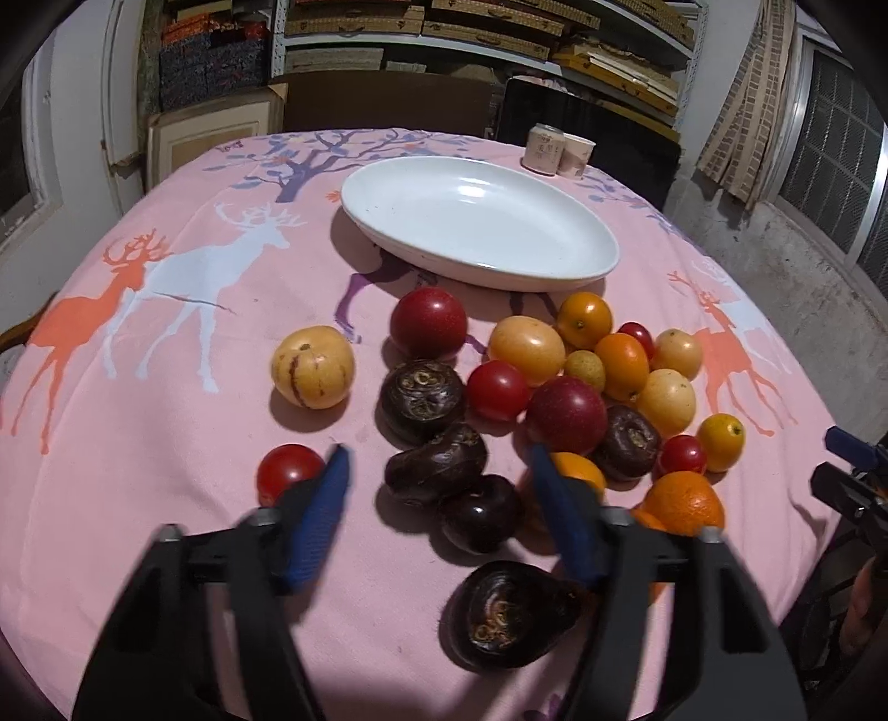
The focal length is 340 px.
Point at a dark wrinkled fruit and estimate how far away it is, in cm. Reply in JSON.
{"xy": [436, 471], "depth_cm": 11.1}
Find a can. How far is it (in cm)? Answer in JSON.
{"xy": [544, 148], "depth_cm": 48.5}
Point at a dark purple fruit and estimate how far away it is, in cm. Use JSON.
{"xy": [482, 517], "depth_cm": 11.2}
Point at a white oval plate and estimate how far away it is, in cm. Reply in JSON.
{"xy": [470, 221], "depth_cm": 30.2}
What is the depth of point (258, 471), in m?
0.109
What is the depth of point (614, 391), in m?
0.178
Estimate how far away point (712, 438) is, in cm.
15.2
